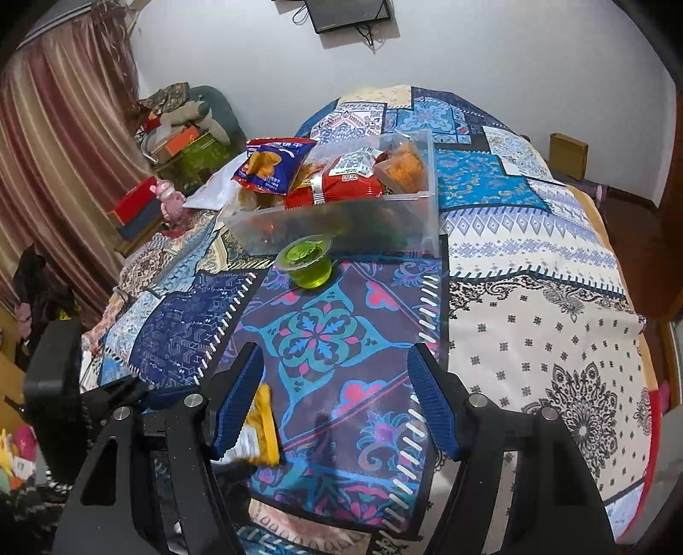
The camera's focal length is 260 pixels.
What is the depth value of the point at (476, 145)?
0.421 m
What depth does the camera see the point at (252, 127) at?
1.505 m
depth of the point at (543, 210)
0.230 m
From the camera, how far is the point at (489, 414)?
0.064 m
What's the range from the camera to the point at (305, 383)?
0.190 m
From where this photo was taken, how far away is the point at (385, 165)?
0.231 m
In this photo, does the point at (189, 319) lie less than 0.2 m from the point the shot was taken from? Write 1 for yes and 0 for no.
0
